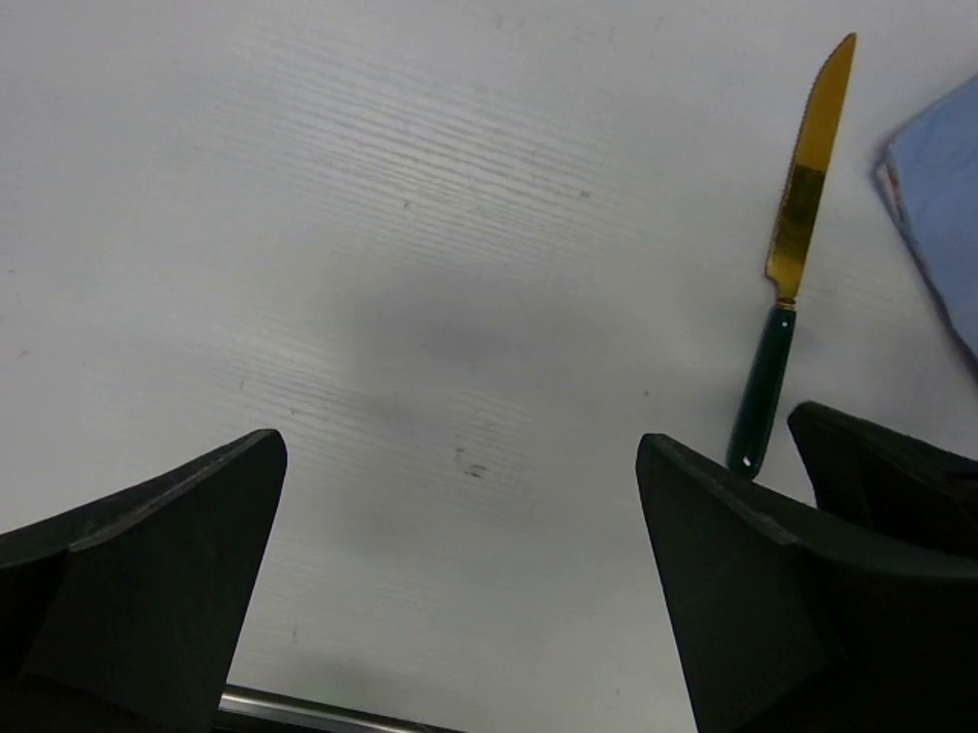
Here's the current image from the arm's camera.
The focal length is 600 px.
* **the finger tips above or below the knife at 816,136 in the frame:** below
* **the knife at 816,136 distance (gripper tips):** 21 cm
